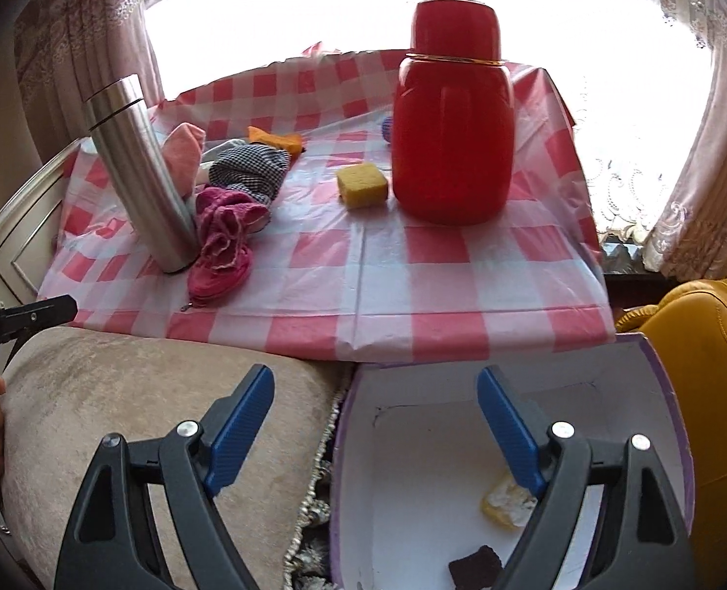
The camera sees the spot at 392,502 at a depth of 9 in.
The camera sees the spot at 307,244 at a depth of 12 in.
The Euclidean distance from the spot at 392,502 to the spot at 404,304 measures 8 in.
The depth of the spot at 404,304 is 9 in.
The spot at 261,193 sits 12 in from the camera.
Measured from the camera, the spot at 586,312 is 8 in away.
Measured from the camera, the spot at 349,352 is 8 in away.
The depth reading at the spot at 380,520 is 9 in.
